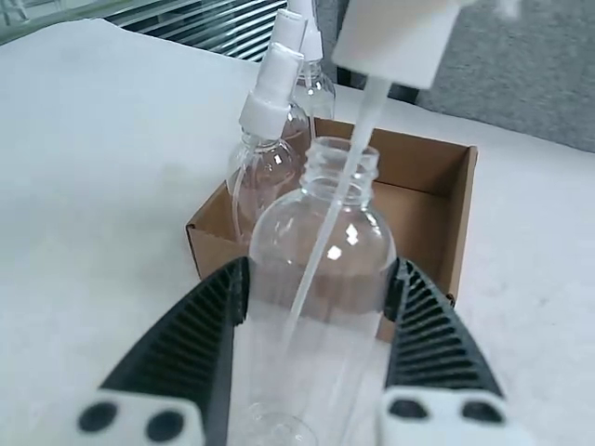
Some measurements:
The camera sees the cardboard box located at (423, 185) at a depth of 34.7 centimetres.
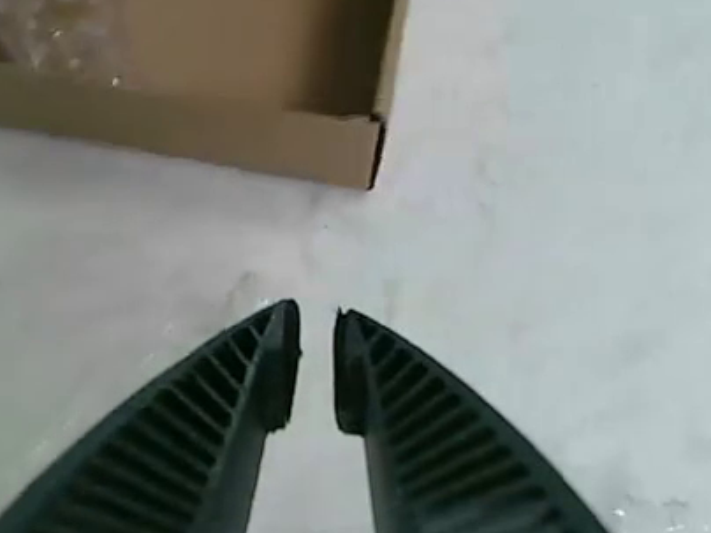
The camera sees the box located at (162, 118) at a depth of 25.5 centimetres.
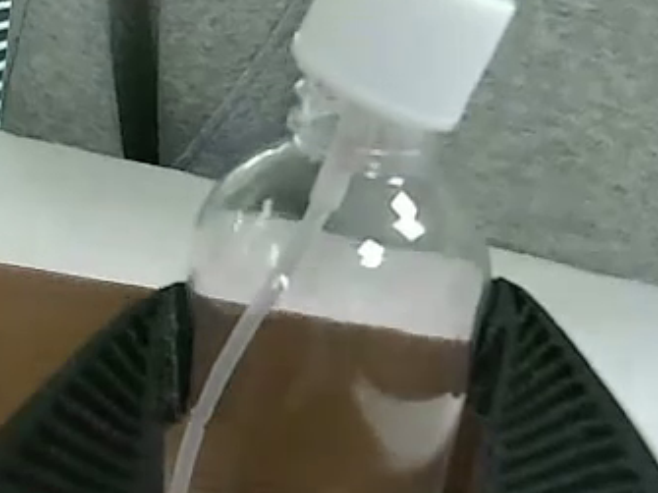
The camera sees the surface at (162, 48) at a depth of 38.0 centimetres.
